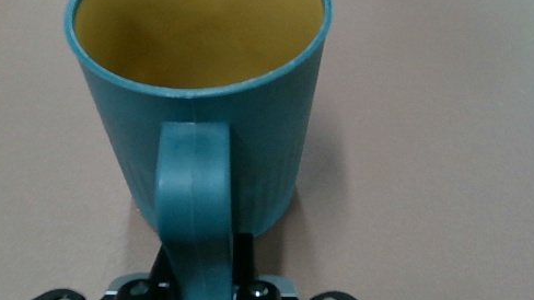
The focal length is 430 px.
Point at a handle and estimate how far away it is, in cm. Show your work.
Pixel: (194, 184)
Edge pixels: (157, 216), (231, 215)
Apparent span = √((231 − 157)² + (216 − 215)²) = 74 px
Physical span ≈ 1.7 cm
Depth = focal length × physical span ÷ apparent span = 430 × 1.7 ÷ 74 = 9.9 cm
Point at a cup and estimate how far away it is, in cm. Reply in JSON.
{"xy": [196, 36], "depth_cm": 16.7}
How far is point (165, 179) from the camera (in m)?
0.094
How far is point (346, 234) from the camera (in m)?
0.179
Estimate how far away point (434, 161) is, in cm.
20.8
